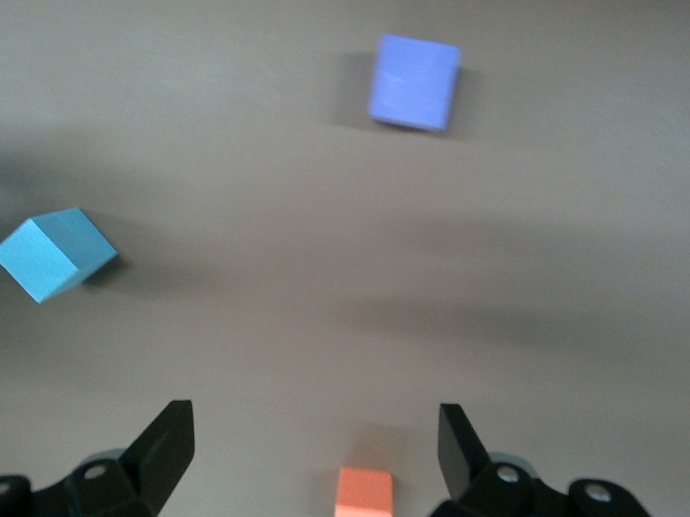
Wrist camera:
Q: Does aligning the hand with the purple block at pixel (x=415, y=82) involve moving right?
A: yes
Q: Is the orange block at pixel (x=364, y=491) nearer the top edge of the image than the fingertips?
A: No.
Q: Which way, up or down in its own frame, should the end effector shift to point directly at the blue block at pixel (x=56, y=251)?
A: Move the gripper up.
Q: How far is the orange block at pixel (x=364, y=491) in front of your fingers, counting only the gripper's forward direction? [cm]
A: Approx. 27.8 centimetres.
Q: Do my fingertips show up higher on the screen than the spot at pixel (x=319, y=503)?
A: Yes.
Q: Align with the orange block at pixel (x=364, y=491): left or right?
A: Right!
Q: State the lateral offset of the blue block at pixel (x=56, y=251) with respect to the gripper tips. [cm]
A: Something like 25.5 centimetres to the left.
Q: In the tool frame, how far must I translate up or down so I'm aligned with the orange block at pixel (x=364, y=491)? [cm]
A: Move 23.5 centimetres down.
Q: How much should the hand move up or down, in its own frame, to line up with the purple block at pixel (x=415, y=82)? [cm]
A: It's 17.9 centimetres up.
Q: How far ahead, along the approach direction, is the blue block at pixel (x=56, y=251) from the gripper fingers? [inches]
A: About 8.9 inches.
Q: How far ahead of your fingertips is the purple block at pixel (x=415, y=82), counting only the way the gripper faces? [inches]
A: 7.1 inches forward.
